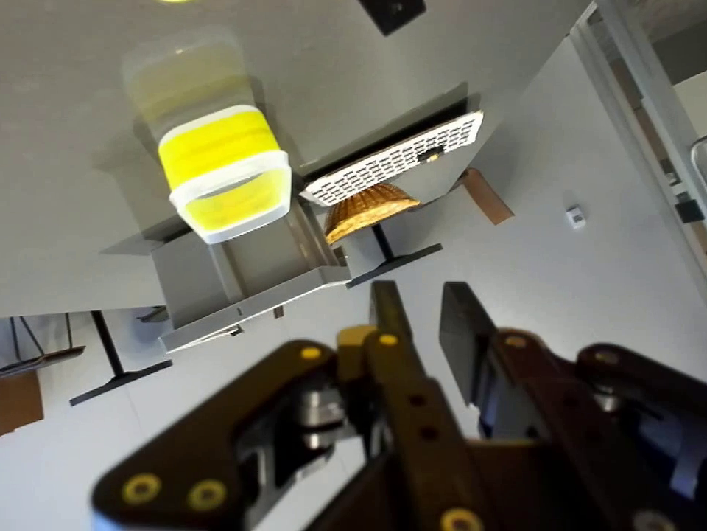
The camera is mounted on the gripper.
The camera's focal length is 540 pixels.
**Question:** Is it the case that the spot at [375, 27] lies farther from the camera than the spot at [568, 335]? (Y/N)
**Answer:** N.

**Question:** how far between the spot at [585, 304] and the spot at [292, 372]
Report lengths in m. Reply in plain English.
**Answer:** The vector from the spot at [585, 304] to the spot at [292, 372] has a length of 3.28 metres.

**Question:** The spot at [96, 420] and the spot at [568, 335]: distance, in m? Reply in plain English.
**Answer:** The spot at [96, 420] and the spot at [568, 335] are 2.71 metres apart.

